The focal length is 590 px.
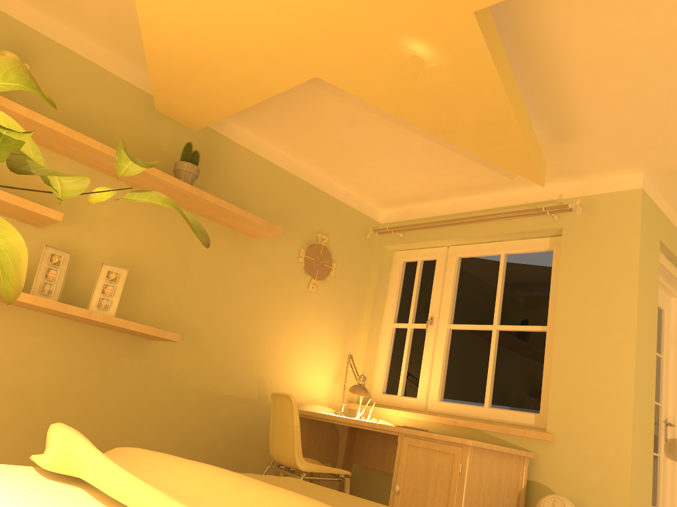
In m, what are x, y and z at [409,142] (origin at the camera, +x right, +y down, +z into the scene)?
(0.44, -0.69, 3.62)

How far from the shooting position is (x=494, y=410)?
375cm

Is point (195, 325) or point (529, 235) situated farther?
point (529, 235)

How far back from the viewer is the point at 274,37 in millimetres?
2448

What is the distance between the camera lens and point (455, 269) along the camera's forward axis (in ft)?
14.2

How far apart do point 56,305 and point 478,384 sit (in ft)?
8.60

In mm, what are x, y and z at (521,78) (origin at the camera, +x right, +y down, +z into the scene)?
(875, -841, 2808)

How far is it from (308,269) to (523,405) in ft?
5.54

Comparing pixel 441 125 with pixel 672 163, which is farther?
pixel 672 163

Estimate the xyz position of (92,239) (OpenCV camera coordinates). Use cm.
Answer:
(-131, -8, 312)

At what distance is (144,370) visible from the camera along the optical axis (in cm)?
328

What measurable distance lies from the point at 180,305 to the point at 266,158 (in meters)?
1.19

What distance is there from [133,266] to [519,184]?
8.17 ft

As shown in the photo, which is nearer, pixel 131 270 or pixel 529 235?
pixel 131 270

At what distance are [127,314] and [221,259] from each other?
2.28ft

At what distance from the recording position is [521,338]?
150 inches

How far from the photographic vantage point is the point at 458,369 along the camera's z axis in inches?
160

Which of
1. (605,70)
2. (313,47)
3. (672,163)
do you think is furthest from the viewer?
(672,163)

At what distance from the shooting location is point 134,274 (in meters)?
3.28

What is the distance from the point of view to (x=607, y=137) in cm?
317

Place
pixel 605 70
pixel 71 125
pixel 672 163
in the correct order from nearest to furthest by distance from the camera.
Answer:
1. pixel 605 70
2. pixel 71 125
3. pixel 672 163

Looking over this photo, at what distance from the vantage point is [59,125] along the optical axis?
2749mm

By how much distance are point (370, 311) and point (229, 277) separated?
132 centimetres
